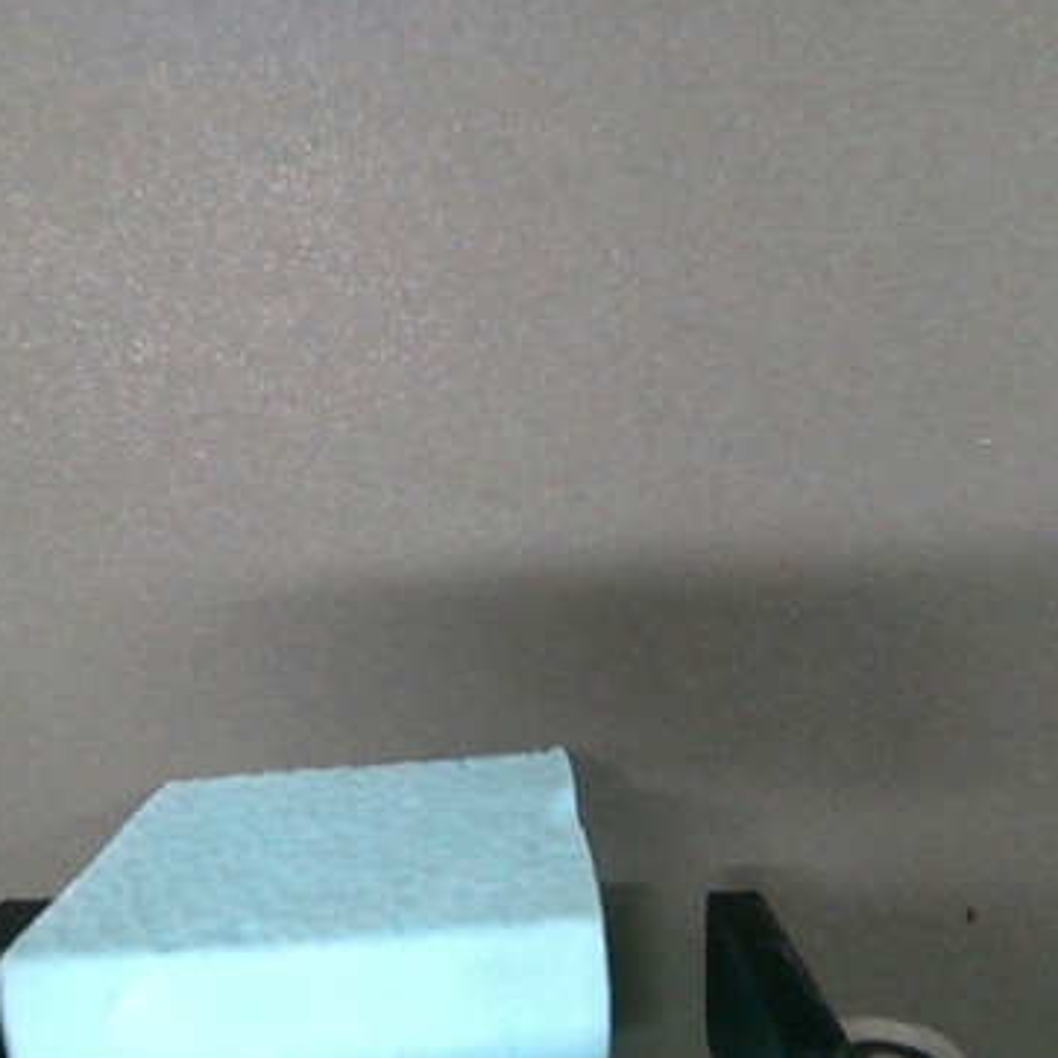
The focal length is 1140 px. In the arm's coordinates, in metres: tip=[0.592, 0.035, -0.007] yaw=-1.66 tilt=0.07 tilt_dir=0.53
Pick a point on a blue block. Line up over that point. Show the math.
Blue block: at (312, 1003)
Where the gripper would land: (389, 972)
Gap right in the picture: about 0.000 m
Gap up in the picture: about 0.023 m (measured parallel to the ground, though from here the point appears below the landing spot)
Picture right, in the arm's axes = (cos(yaw), sin(yaw)) = (cos(-1.66), sin(-1.66)) = (-0.089, -0.996)
Picture up, in the arm's axes = (-sin(yaw), cos(yaw)) = (0.996, -0.089)
Move = gap right * picture right + gap up * picture up = 0.000 * (-0.089, -0.996) + 0.023 * (0.996, -0.089) = (0.023, -0.002) m
New position = tip + move = (0.592, 0.035) + (0.023, -0.002) = (0.615, 0.033) m
Length of the move = sqrt(0.023^2 + (-0.002)^2) = 0.023 m
Lined up already (within 0.02 m)? 0.023 >= 0.02, so no
